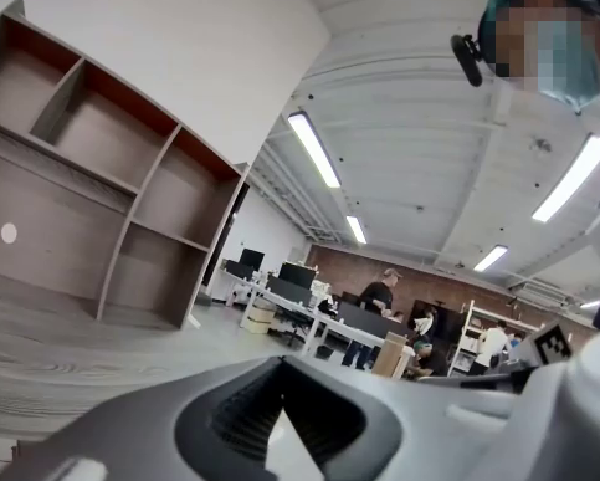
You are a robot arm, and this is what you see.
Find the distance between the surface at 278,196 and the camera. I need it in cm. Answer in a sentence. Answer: In camera coordinates, the surface at 278,196 has a depth of 431.9 cm.
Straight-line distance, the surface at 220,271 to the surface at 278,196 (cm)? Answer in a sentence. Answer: A string stretched from the surface at 220,271 to the surface at 278,196 would measure 214.3 cm.
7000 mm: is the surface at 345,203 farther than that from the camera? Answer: nope
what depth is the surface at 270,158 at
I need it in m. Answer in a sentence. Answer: The distance between the lens and the surface at 270,158 is 3.000 m.
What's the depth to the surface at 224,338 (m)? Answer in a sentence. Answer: The surface at 224,338 lies at roughly 2.053 m from the camera.
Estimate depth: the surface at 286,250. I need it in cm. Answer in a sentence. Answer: The surface at 286,250 appears at a camera distance of 530.3 cm.
